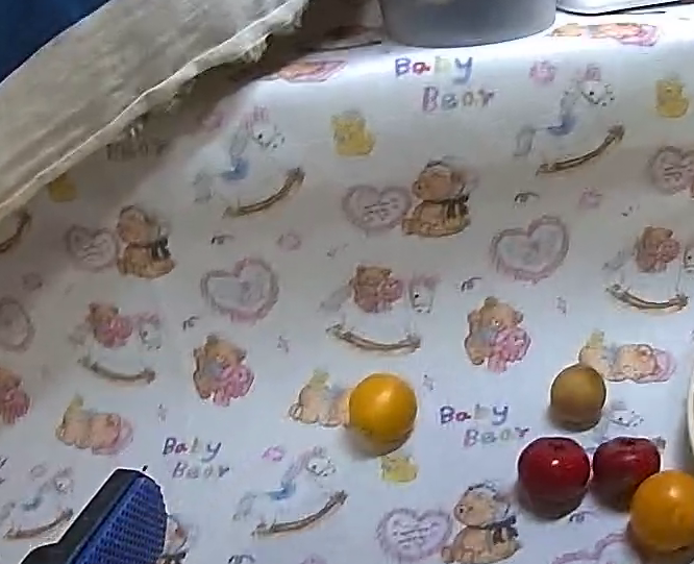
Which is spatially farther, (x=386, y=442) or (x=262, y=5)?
(x=386, y=442)

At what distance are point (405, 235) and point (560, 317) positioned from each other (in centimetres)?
8.4

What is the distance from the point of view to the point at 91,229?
0.903ft

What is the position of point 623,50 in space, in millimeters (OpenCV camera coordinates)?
(108, -94, 226)

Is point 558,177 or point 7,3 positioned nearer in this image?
point 7,3

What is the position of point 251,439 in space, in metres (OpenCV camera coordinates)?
(-0.045, 0.072, 0.289)

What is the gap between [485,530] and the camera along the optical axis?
22.3 centimetres

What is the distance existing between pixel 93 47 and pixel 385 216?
13.8 centimetres

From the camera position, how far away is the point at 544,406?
0.882ft

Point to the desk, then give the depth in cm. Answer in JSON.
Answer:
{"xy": [245, 347], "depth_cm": 30.4}

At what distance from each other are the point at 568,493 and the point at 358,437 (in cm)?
9.8

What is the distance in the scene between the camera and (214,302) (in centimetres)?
29.5

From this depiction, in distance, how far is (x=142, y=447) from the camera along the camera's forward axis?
29.6cm

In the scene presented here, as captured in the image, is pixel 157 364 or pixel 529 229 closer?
pixel 529 229

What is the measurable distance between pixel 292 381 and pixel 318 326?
2.9 cm

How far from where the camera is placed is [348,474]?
0.855 ft

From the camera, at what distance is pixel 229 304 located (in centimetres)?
29.6

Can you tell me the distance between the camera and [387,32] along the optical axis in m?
0.267
